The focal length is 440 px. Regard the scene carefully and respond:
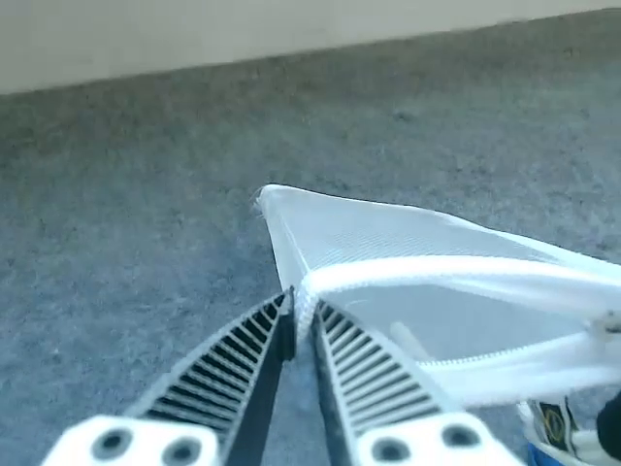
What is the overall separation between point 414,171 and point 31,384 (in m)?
0.32

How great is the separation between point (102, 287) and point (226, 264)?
96mm

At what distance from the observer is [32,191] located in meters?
0.40

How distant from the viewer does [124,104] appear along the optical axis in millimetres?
461

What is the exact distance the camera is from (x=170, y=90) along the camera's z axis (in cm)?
46.5

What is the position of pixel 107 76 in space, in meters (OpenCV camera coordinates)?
(-0.228, -0.177, 0.495)

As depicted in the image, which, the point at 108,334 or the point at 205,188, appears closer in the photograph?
the point at 108,334

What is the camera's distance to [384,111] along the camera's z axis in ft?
1.32

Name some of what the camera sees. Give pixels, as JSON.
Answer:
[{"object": "translucent white mesh pouch", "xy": [408, 243]}]

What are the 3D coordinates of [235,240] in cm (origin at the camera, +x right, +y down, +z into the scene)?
(-5.8, 0.5, 33.8)

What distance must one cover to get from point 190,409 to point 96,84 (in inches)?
19.63

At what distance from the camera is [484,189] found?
1.100ft

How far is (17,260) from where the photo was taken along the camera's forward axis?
357 mm

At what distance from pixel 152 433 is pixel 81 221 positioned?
0.34 meters

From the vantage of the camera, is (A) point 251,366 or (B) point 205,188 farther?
(B) point 205,188

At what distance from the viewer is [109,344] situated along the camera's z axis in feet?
1.00

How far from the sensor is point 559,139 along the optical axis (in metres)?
0.36

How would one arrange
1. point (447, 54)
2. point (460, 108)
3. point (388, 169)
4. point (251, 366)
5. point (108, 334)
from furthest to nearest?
point (447, 54)
point (460, 108)
point (388, 169)
point (108, 334)
point (251, 366)
